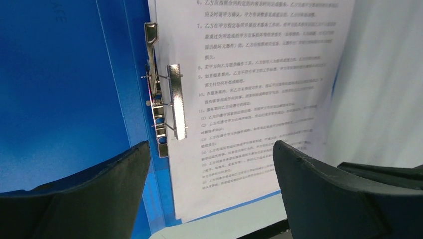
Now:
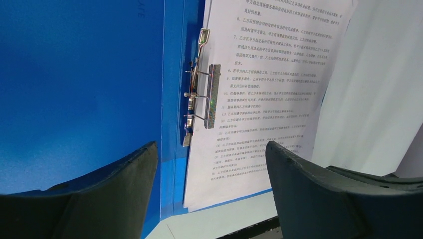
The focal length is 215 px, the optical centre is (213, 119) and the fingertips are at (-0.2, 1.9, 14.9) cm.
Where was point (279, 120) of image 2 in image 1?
[277, 116]
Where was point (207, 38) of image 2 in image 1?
[157, 33]
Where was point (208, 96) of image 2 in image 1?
[172, 104]
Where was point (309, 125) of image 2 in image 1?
[318, 117]
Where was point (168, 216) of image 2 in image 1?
[160, 228]
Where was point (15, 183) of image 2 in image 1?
out of view
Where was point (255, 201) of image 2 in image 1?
[260, 205]
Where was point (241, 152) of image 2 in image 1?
[234, 156]
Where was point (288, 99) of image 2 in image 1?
[286, 91]
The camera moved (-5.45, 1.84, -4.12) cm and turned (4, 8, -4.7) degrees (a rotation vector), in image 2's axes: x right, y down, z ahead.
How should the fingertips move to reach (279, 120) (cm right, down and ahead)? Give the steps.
Match in image 1: (277, 116)
Lens distortion: small
With the camera's turn undone = (277, 116) rotated by (-4, -8, 4.7) degrees = (245, 135)
Shift in x = 245 - 279 = -34 px
Pixels from centre = 245 - 213 = 32 px
Depth = (focal length × move right - pixels from centre × move ahead) / shift = (215 × (-5.45) - 32 × (-4.12)) / (-34) = (-1171.75 - (-131.84)) / (-34) = -1039.91 / (-34) = 30.6 cm
Right of the camera = (x - centre x) × depth / focal length = (279 - 213) × 30.6 / 215 = 9.4 cm
Down from the camera = (y - centre y) × depth / focal length = (120 - 119) × 30.6 / 215 = 0.1 cm
From the fingertips = (right, down, depth) - fingertips = (9.4, 0.1, 30.6) - (-0.2, 1.9, 14.9) = (9.6, -1.8, 15.7) cm
Between the fingers? no
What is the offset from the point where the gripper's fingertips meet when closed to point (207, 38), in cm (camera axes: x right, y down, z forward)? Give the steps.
Match in image 1: (157, 33)
Lens distortion: small
With the camera's turn undone = (157, 33) rotated by (-4, -8, 4.7) degrees = (132, 41)
Shift in x = 132 - 207 = -75 px
Pixels from centre = 132 - 213 = -81 px
Depth = (focal length × move right - pixels from centre × move ahead) / shift = (215 × (-5.45) - (-81) × (-4.12)) / (-75) = (-1171.75 - 333.72) / (-75) = -1505.47 / (-75) = 20.1 cm
Right of the camera = (x - centre x) × depth / focal length = (207 - 213) × 20.1 / 215 = -0.6 cm
Down from the camera = (y - centre y) × depth / focal length = (38 - 119) × 20.1 / 215 = -7.6 cm
From the fingertips = (right, down, depth) - fingertips = (-0.6, -7.6, 20.1) - (-0.2, 1.9, 14.9) = (-0.4, -9.5, 5.2) cm
Between the fingers? no
